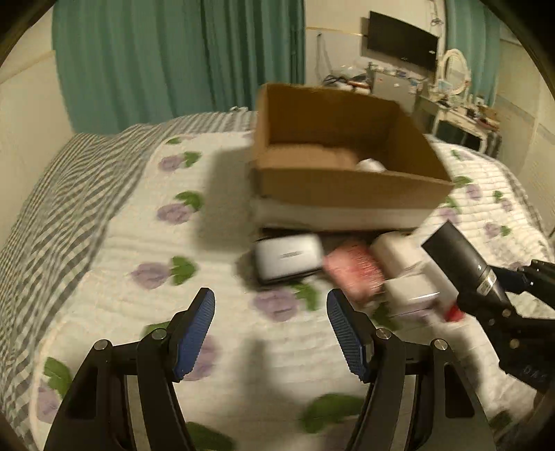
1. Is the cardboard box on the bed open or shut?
The cardboard box is open.
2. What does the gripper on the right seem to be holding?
A dark, elongated object
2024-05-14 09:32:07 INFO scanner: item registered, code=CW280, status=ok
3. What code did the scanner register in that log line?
The registered code is CW280.
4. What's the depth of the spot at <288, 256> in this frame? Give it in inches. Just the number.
7.9
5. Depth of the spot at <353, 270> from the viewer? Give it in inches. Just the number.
8.5
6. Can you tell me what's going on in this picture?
Black robot grippers reach over a bed with a floral sheet, where an open cardboard box sits near several small items, with curtains and a screen in the background.
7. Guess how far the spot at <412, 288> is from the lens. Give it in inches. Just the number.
7.1
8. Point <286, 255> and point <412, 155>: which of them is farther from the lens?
point <412, 155>
